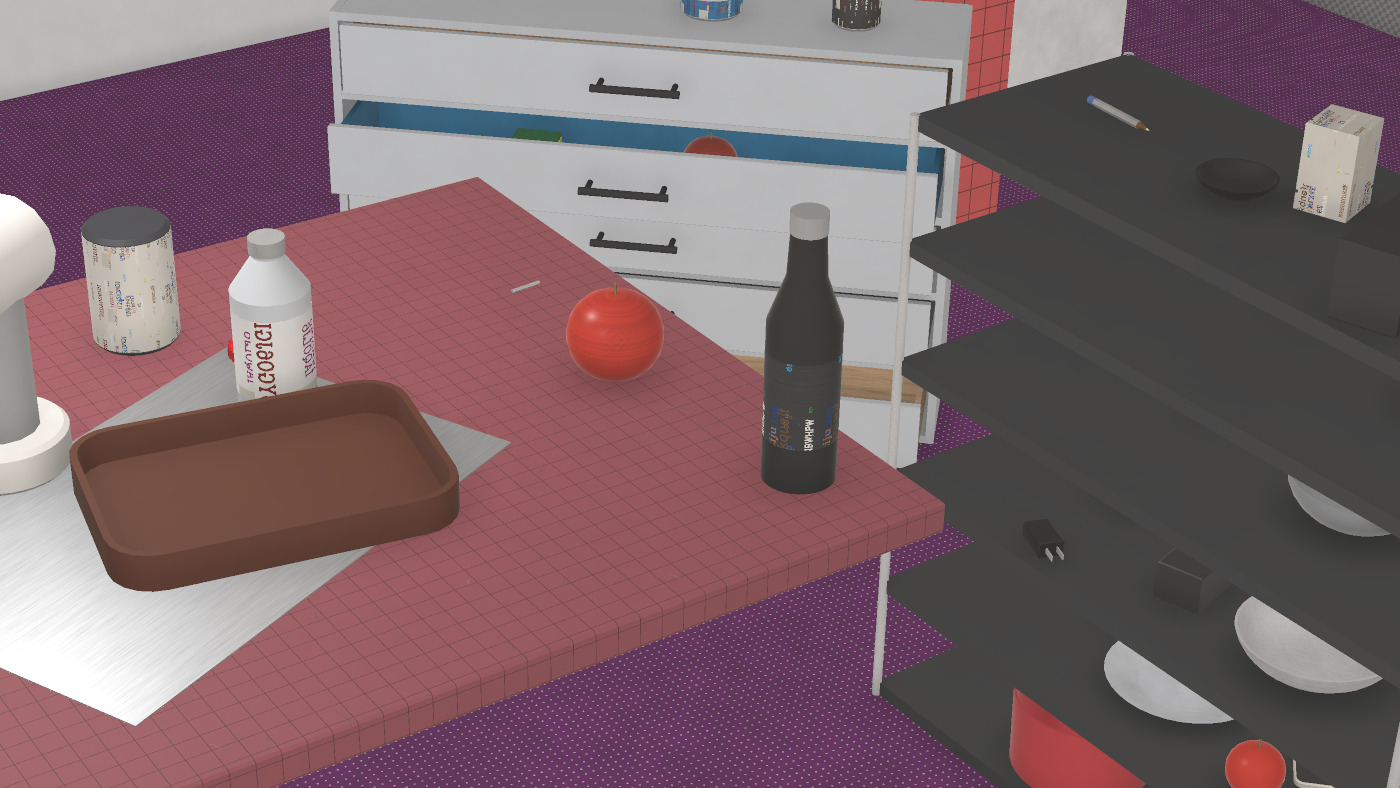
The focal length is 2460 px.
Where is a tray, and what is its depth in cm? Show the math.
Location: (261, 484)
Edges: (85, 518), (443, 447)
Size in the image = √((443 − 85)² + (518 − 447)²) = 365 px
Actual size ≈ 27.7 cm
Distance from the camera = focal length × actual size / size in the image = 2460 × 27.7 / 365 = 186.7 cm
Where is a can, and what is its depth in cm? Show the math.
Location: (131, 280)
Edges: (123, 206), (138, 355)
Size in the image = √((138 − 123)² + (355 − 206)²) = 150 px
Actual size ≈ 12.7 cm
Distance from the camera = focal length × actual size / size in the image = 2460 × 12.7 / 150 = 208.3 cm
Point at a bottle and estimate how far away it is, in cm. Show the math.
Location: (803, 364)
Edges: (765, 346), (842, 350)
Size in the image = √((842 − 765)² + (350 − 346)²) = 77 px
Actual size ≈ 5.9 cm
Distance from the camera = focal length × actual size / size in the image = 2460 × 5.9 / 77 = 188.5 cm
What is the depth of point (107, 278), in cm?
206.0
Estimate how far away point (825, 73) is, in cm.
326.4
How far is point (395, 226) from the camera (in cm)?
232.9
